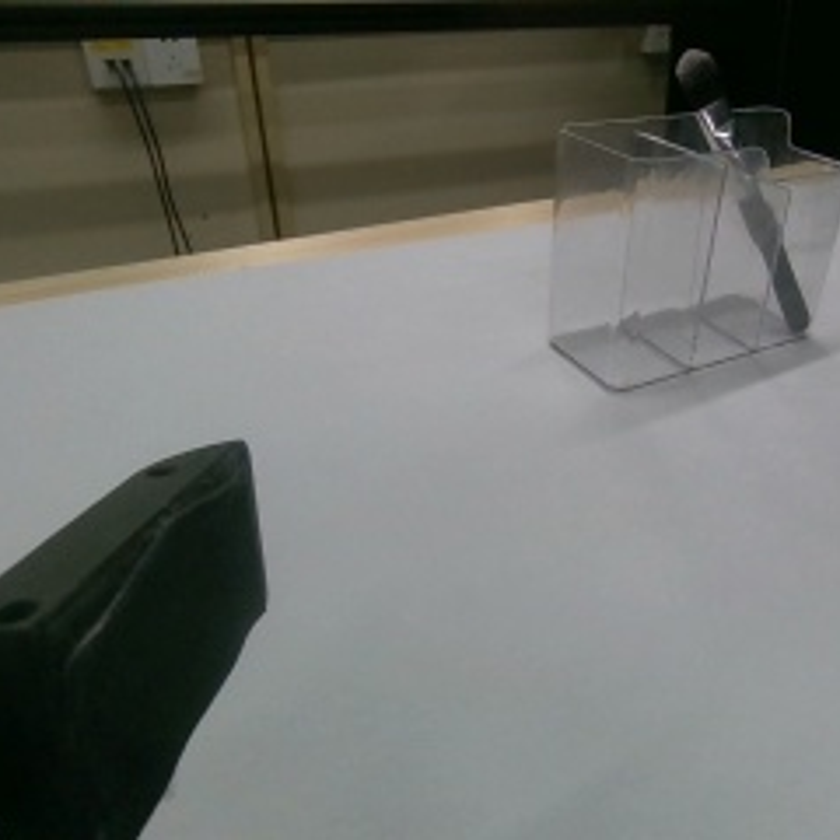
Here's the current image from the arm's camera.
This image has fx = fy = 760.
The holder measures 13 cm across.
Relative to the camera, the holder sits at a depth of 31 cm.
